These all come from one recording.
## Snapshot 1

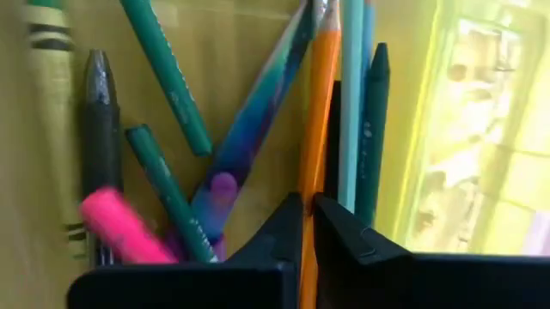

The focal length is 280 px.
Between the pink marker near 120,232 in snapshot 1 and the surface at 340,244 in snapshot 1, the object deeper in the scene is the pink marker near 120,232 in snapshot 1.
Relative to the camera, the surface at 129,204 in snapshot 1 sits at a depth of 11.0 cm.
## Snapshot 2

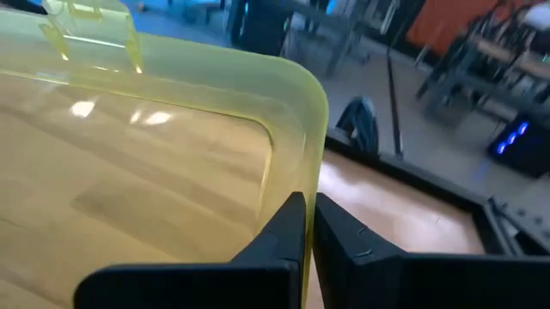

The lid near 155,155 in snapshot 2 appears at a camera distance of 22.9 cm.
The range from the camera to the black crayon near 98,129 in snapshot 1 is 9.5 cm.
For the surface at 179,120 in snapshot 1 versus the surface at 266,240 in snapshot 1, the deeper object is the surface at 179,120 in snapshot 1.
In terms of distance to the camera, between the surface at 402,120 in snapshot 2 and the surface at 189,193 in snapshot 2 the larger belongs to the surface at 402,120 in snapshot 2.
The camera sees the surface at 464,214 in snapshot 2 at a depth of 31.4 cm.
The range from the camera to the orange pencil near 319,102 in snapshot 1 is 11.0 cm.
